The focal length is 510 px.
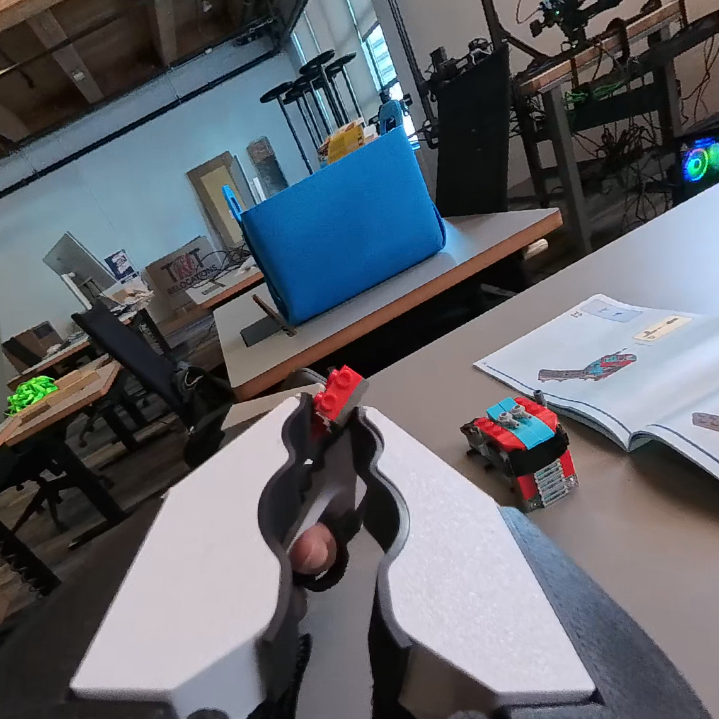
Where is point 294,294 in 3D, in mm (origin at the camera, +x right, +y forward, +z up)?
(-149, 1170, 124)

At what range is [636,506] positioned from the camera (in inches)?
9.85

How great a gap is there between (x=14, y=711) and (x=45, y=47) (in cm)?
654.7

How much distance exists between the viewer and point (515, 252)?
1204 millimetres

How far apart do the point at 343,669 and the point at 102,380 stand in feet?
8.790

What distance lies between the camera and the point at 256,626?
0.065m

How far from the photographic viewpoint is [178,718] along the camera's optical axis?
0.054m

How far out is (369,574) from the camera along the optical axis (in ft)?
0.920

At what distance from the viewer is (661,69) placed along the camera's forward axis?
8.780ft

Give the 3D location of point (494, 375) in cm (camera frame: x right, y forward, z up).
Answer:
(11.2, 43.6, -2.0)

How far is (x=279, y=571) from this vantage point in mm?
75

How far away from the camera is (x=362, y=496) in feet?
0.633

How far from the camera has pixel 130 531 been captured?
8.1 cm

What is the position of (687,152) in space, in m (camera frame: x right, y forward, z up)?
(1.375, 2.416, 0.817)

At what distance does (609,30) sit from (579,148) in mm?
732
